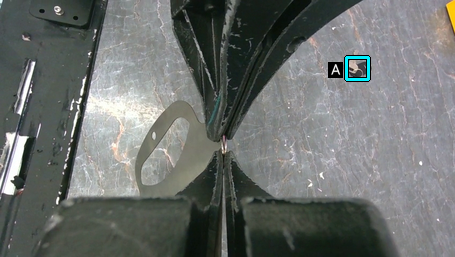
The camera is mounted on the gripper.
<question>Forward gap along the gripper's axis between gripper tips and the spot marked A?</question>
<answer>26.1 centimeters</answer>
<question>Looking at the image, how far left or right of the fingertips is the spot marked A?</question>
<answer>23.4 centimeters right</answer>
